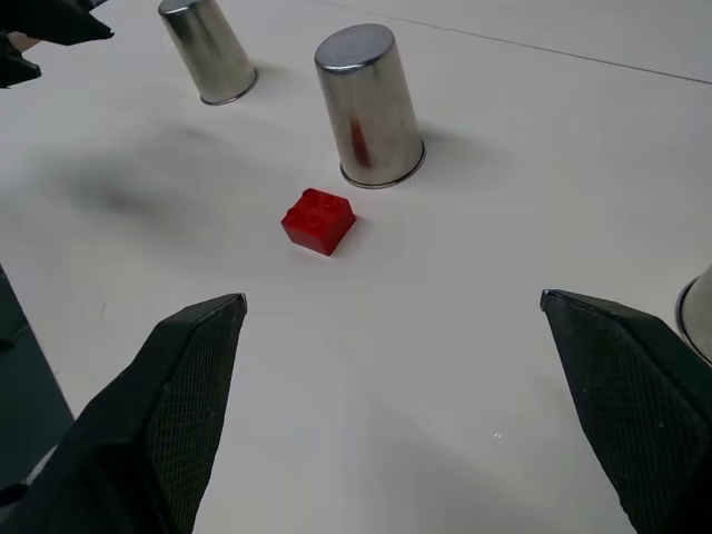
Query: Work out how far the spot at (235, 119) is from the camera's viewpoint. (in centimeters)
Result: That's 37.9 centimeters.
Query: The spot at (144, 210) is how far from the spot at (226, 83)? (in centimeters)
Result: Just about 14.2 centimeters.
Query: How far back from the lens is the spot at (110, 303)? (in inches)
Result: Depth: 11.3 inches.
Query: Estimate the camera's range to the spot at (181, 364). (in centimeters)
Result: 6.6 centimeters from the camera.
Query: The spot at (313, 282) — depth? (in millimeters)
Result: It's roughly 254 millimeters from the lens.
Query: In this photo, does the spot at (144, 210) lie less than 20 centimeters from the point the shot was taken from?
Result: No
